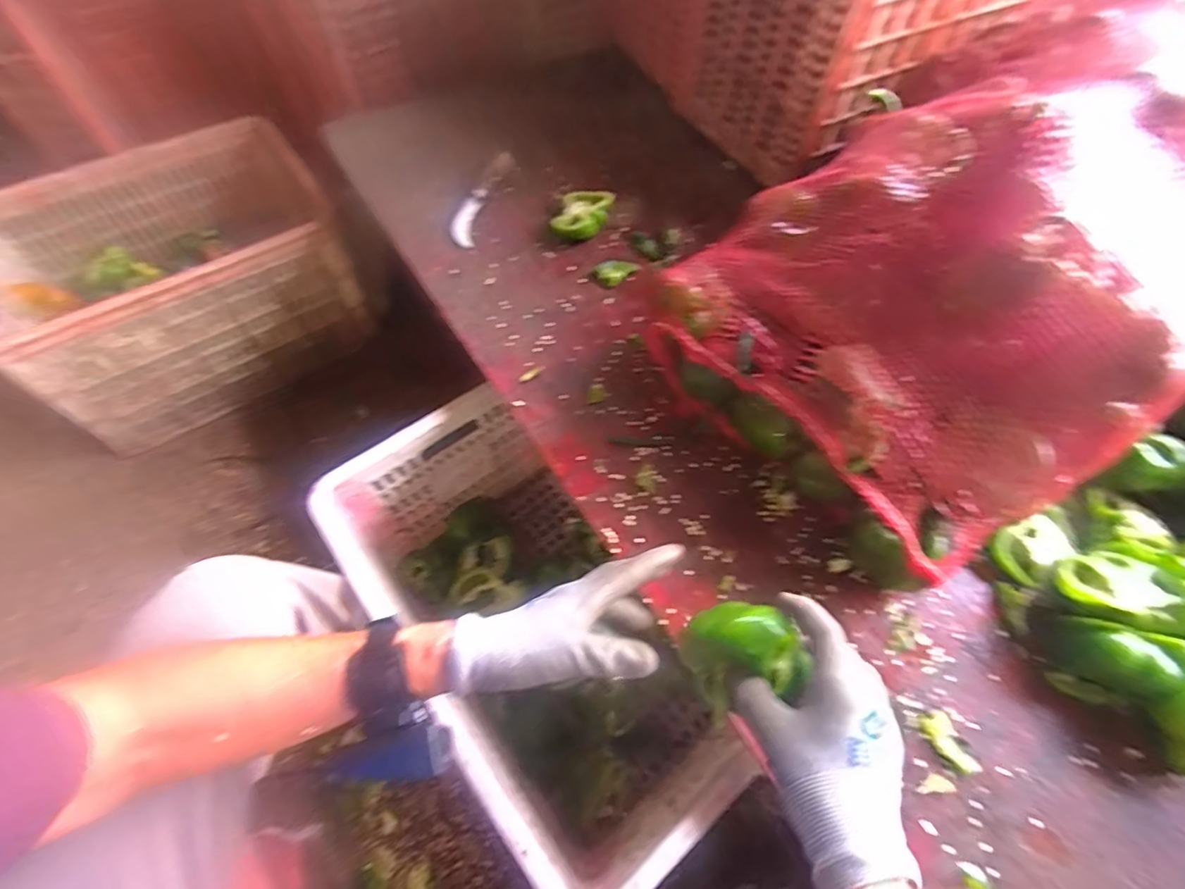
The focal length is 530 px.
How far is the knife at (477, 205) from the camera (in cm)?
75.4
